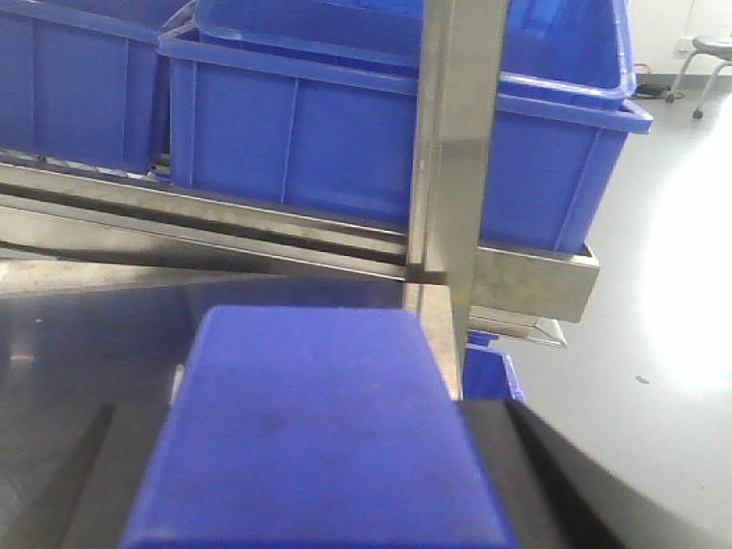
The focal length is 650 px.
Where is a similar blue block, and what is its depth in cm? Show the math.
Location: (314, 478)
Endpoints: (153, 457), (478, 457)
Apparent size = 478 - 153 = 325 px
Actual size ≈ 4.1 cm
Distance from the camera = focal length · actual size / apparent size = 650 · 4.1 / 325 = 8.2 cm
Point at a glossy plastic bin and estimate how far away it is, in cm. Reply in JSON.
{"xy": [38, 62], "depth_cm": 68.3}
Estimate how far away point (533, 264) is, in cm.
62.8
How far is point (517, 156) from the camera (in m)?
0.601
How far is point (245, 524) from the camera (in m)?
0.073
